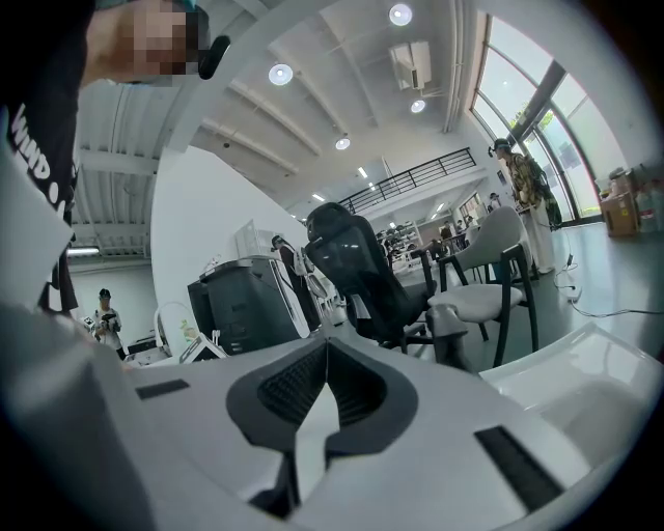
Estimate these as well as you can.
Could you tell me how far apart the surface at [216, 347] and the surface at [429, 163] really are? I need it in meters. Tell me briefly.
Answer: The actual distance between the surface at [216, 347] and the surface at [429, 163] is close to 6.74m.
What distance is the surface at [429, 163] from the camera at? I need it in meters. Tell me briefly.
Answer: The distance between the lens and the surface at [429, 163] is 4.51m.
Could you estimate how far the surface at [210, 231] is from the camera? I need it in meters. Tell me briefly.
Answer: From the viewpoint of this photo, the surface at [210, 231] is 1.94m away.
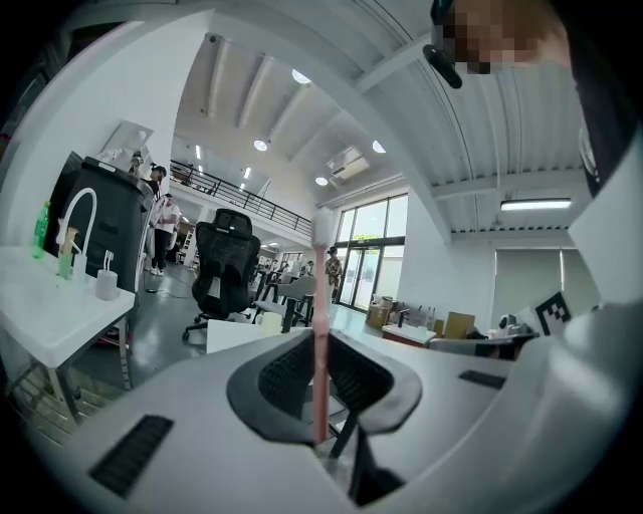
Could you tell me how far apart the surface at [376, 286] and the surface at [363, 313] really are? I need it in meters. Tell me briefly.
Answer: The actual distance between the surface at [376, 286] and the surface at [363, 313] is close to 1.02m.
What distance is the surface at [393, 137] from the camera at? I need it in meters. Tell me briefly.
Answer: The distance between the lens and the surface at [393, 137] is 1.23m.
Could you estimate how far the surface at [415, 265] is from the camera? I need it in meters. Tell me briefly.
Answer: From the viewpoint of this photo, the surface at [415, 265] is 3.63m away.
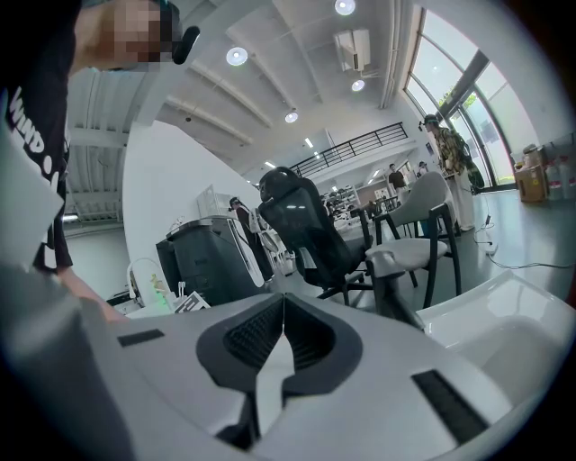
Could you tell me how far apart the surface at [273, 159] and the surface at [169, 248] really are? I need it in meters. Tell me briefly.
Answer: The actual distance between the surface at [273, 159] and the surface at [169, 248] is close to 6.44m.
What distance is the surface at [178, 257] from the camera at? I need it in meters. Tell me briefly.
Answer: The distance between the lens and the surface at [178, 257] is 0.99m.
Could you estimate how far the surface at [169, 248] is from the camera? I need it in meters. Tell me briefly.
Answer: From the viewpoint of this photo, the surface at [169, 248] is 1.09m away.
